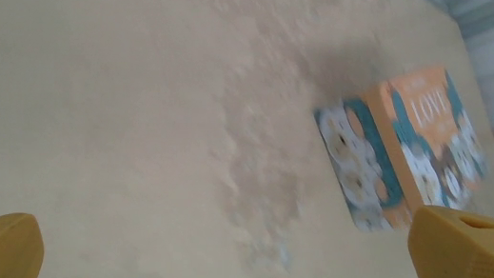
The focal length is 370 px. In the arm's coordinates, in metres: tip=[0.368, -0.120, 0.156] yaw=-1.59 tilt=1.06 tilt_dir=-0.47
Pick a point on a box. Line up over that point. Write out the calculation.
Box: at (405, 149)
Spot straight below the gripper: (56, 245)
Error right in the image: about 0.241 m
Error up in the image: about 0.078 m
Image right, in the arm's axes = (cos(yaw), sin(yaw)) = (cos(-1.59), sin(-1.59)) = (-0.019, -1.000)
Image up, in the arm's axes = (-sin(yaw), cos(yaw)) = (1.000, -0.019)
Move = error right * image right + error up * image up = 0.241 * (-0.019, -1.000) + 0.078 * (1.000, -0.019) = (0.073, -0.242) m
Goal = tip + move = (0.368, -0.120) + (0.073, -0.242) = (0.441, -0.362) m
Length of the move = sqrt(0.073^2 + (-0.242)^2) = 0.253 m
Lined up already (within 0.02 m)? 0.253 >= 0.02, so no
